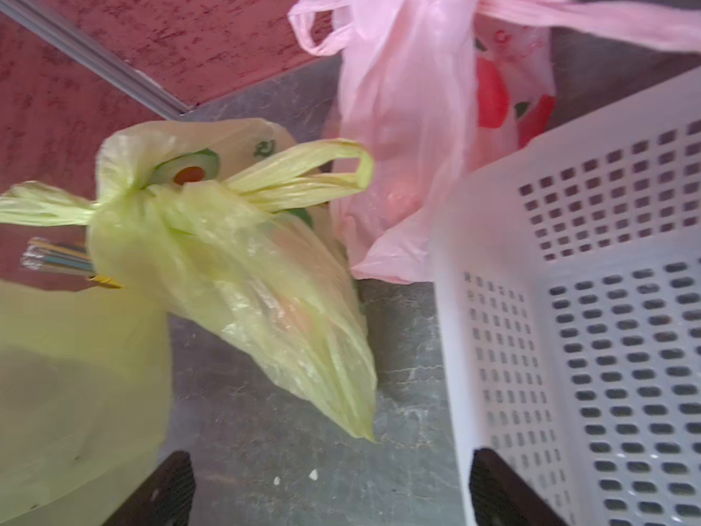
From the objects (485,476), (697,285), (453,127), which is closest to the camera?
(485,476)

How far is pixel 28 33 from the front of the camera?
1.818 ft

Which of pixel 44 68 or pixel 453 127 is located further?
pixel 44 68

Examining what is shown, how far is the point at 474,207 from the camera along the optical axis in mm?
218

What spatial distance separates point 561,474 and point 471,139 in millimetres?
190

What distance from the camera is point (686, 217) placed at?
225 millimetres

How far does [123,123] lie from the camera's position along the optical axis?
67.9 cm

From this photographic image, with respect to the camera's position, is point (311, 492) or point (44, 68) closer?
point (311, 492)

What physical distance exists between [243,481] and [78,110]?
0.651 m

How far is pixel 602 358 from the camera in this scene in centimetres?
24.6

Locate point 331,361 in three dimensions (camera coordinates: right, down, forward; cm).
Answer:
(-1.4, 6.2, 24.0)

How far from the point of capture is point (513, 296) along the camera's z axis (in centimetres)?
25.2

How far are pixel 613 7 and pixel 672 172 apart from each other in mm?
95

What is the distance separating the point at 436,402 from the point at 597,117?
21.0 cm

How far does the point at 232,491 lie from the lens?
1.262 ft

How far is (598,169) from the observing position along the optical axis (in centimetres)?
20.3

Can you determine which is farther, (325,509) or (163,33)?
(163,33)

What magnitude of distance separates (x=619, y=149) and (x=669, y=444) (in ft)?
0.527

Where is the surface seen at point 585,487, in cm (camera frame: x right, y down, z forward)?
(14.3, 12.8, 22.9)

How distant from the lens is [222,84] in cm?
65.6

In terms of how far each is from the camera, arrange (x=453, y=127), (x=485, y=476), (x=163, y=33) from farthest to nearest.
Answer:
(x=163, y=33), (x=453, y=127), (x=485, y=476)

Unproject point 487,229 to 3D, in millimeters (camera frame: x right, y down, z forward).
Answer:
(83, -19, 228)

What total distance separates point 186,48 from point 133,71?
16.5cm
